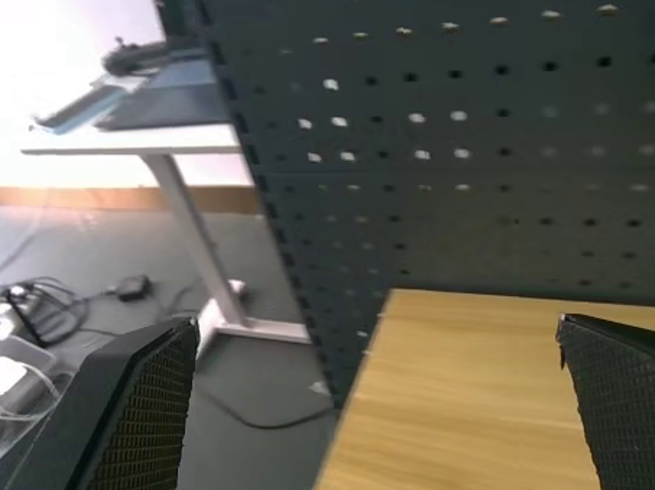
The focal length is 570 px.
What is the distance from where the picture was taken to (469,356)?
364 mm

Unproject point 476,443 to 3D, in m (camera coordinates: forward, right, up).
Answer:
(0.311, 0.083, -0.111)

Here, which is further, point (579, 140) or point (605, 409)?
point (579, 140)

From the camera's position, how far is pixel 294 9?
0.326 metres

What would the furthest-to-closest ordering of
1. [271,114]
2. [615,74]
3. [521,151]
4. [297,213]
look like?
[297,213] > [271,114] > [521,151] > [615,74]

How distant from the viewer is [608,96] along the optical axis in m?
0.292

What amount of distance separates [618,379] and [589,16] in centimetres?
24.0

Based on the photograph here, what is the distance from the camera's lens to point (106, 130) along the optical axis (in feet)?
3.185

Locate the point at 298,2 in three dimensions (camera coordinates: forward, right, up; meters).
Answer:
(0.322, -0.016, 0.134)

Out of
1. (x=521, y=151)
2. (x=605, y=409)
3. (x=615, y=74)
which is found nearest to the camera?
(x=605, y=409)

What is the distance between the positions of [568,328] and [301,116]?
0.295m

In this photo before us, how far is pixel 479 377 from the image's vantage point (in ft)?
1.142

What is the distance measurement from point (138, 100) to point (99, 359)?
3.370ft

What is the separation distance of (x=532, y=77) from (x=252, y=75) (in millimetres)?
170

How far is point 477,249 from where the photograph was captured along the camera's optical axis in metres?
0.390

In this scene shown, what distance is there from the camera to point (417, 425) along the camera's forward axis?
33.1 cm

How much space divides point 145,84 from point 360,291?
0.783 m

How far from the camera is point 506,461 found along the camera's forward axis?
0.976ft

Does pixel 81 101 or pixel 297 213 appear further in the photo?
pixel 81 101

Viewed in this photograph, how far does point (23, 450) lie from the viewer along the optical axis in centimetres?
6.4

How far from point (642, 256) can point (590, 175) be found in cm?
6.6

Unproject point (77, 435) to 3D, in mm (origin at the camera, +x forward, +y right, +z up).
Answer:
(64, -29, -22)

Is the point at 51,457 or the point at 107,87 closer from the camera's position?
the point at 51,457
